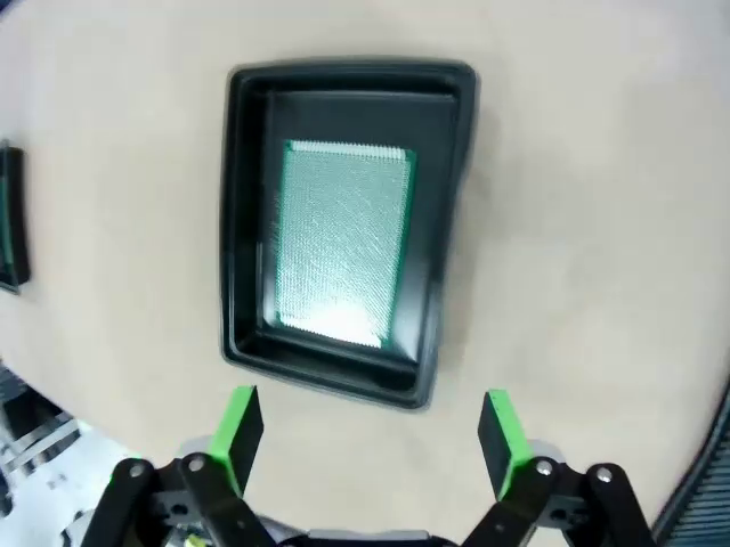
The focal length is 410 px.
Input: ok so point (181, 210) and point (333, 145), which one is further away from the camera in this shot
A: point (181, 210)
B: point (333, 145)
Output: A
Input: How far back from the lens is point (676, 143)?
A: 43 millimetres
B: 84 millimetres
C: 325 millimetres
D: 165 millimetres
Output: D
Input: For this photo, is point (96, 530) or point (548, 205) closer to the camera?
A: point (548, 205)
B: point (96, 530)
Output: B
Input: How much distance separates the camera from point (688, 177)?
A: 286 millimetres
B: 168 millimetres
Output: B
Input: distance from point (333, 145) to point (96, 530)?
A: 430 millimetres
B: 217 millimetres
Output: B
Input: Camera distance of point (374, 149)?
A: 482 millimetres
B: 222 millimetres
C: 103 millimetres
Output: B
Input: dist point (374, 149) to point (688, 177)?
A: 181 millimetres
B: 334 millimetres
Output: A
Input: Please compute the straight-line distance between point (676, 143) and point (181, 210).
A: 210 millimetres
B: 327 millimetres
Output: B
